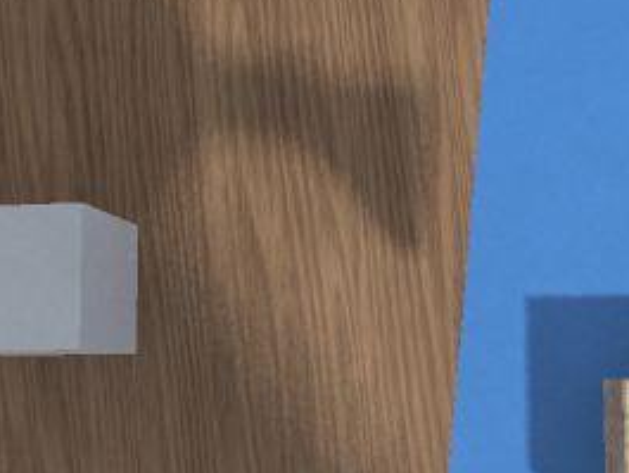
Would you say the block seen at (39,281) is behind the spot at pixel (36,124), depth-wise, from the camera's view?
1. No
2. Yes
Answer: 1.
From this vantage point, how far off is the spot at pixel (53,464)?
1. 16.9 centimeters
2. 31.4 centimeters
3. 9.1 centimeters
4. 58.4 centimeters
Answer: 2.
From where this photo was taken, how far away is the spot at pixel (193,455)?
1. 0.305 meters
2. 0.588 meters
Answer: 1.
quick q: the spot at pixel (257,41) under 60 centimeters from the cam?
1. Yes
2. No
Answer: 1.
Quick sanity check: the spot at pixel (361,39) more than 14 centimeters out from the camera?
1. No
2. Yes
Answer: 2.
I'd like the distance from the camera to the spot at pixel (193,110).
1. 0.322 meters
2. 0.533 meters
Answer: 1.
